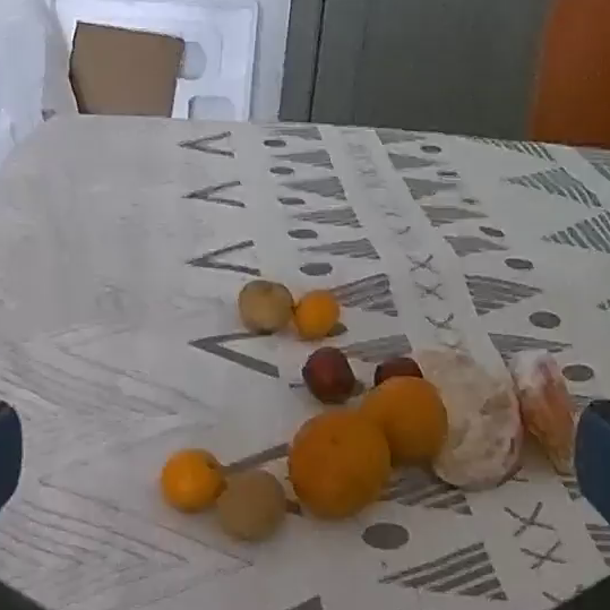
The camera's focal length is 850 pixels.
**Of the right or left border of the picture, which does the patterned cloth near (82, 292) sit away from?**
right

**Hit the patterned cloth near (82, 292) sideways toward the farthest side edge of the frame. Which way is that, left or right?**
right

